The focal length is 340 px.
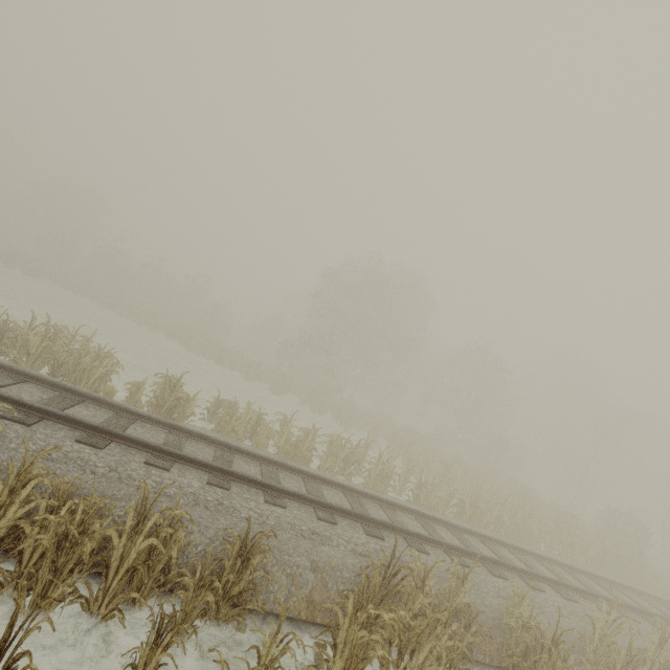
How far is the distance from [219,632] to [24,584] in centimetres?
247

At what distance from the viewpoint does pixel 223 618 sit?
4.65m

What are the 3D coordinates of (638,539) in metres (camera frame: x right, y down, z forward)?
(17.29, 11.67, 19.11)

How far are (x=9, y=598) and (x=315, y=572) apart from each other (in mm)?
4036

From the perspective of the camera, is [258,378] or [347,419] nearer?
[347,419]

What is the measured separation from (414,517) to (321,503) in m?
3.88

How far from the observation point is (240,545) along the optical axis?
471 centimetres

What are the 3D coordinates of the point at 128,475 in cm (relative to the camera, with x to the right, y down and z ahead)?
(-362, 246, 586)

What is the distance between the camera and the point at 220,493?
649 centimetres

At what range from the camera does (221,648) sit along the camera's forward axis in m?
4.60

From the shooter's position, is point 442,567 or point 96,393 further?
point 96,393

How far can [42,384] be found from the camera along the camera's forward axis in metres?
7.54

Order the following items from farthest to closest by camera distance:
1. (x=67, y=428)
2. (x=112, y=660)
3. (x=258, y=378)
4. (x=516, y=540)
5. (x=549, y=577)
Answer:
(x=258, y=378), (x=516, y=540), (x=549, y=577), (x=67, y=428), (x=112, y=660)

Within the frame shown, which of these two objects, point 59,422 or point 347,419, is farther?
point 347,419

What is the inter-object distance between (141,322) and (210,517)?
2838 cm

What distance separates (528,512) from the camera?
1495cm

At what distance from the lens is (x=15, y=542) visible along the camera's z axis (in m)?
3.78

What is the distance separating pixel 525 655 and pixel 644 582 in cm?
1505

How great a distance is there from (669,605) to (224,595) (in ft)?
57.0

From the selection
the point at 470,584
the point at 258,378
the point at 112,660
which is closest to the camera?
the point at 112,660
